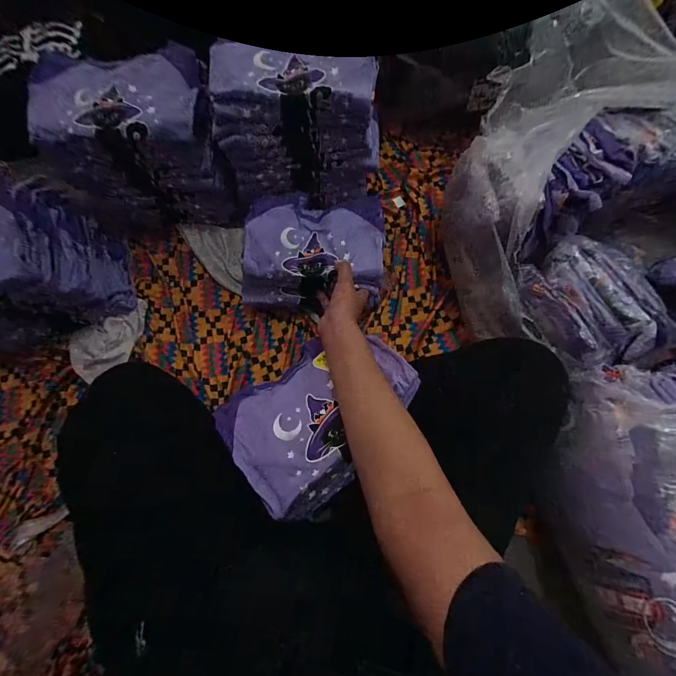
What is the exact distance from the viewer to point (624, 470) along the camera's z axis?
0.381m

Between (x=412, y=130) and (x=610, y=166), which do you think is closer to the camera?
(x=610, y=166)

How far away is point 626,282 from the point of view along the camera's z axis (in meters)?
0.428

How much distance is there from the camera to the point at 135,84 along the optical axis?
1.596 ft

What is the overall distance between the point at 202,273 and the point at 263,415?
34.3 cm

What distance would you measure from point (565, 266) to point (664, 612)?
38.2 cm

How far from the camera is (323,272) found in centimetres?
52.2

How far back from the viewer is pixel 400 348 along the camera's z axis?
59.3 centimetres

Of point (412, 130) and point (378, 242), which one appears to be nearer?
point (378, 242)

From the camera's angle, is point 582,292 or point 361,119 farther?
point 361,119

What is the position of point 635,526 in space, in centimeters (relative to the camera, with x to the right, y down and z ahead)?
(32.0, 20.3, 36.8)

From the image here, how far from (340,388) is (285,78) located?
0.427m

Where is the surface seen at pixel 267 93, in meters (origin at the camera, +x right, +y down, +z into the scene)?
(-0.094, -0.328, 0.458)

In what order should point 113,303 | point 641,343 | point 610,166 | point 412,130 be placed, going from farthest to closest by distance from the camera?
point 412,130
point 113,303
point 610,166
point 641,343

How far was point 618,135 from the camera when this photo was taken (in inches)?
18.67

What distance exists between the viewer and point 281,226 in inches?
20.57

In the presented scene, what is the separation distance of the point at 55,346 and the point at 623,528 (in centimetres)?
85.5

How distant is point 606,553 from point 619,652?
0.313 ft

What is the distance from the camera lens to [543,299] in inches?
18.16

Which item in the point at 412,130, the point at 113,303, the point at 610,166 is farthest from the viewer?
the point at 412,130

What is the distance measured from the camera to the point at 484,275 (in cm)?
51.2

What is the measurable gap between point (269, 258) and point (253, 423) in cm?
25.1

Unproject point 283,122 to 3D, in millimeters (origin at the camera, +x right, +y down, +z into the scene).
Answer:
(-78, -308, 489)
